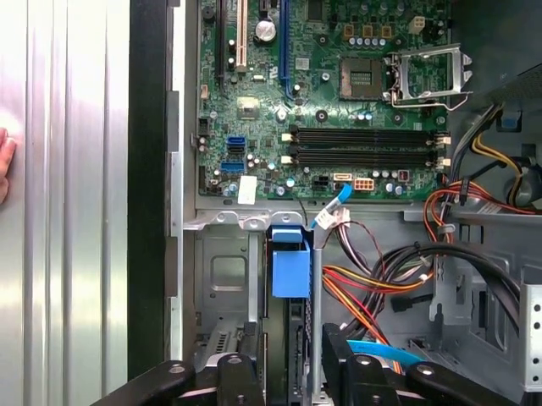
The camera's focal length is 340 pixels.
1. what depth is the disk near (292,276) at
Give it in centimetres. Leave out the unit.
18.7
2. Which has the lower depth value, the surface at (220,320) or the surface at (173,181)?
surface at (173,181)
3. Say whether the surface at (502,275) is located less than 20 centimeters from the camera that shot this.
No.
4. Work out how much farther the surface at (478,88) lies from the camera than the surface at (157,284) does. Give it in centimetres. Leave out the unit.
12.6
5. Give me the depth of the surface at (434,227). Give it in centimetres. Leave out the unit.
32.5
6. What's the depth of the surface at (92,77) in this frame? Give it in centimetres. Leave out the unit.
33.8
